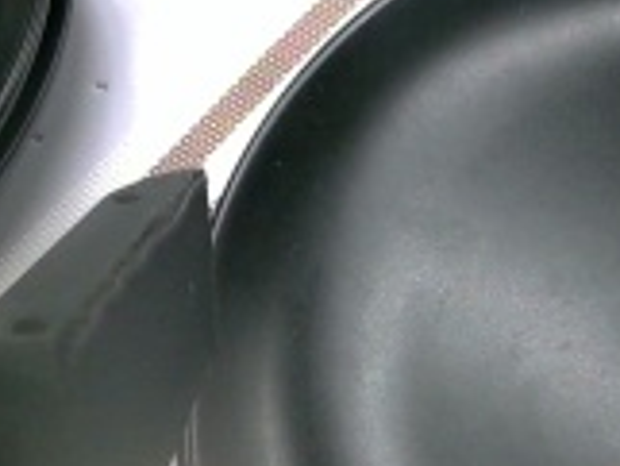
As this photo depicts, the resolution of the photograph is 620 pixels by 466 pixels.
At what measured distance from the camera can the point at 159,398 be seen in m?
0.09

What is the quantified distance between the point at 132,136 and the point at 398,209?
8.6 cm

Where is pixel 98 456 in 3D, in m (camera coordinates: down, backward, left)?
(0.019, -0.077, 0.018)

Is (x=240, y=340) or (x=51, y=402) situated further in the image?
(x=240, y=340)

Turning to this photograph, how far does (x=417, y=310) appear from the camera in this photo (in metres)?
0.18

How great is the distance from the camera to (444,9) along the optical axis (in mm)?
194

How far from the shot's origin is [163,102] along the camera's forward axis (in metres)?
0.24

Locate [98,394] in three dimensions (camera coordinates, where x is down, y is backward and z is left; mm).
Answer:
(14, -76, 18)

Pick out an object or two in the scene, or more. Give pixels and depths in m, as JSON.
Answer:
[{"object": "plate", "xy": [614, 132], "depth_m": 0.180}]

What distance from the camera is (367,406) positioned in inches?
6.61

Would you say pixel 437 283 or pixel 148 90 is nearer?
pixel 437 283

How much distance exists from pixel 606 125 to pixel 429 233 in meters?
0.05

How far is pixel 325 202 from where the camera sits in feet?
0.61

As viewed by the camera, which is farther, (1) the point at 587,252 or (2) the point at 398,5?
(2) the point at 398,5

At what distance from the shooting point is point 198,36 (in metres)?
0.25

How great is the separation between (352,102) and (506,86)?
0.120 ft

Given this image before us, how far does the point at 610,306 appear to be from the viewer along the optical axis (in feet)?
0.54

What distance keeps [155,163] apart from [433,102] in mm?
78
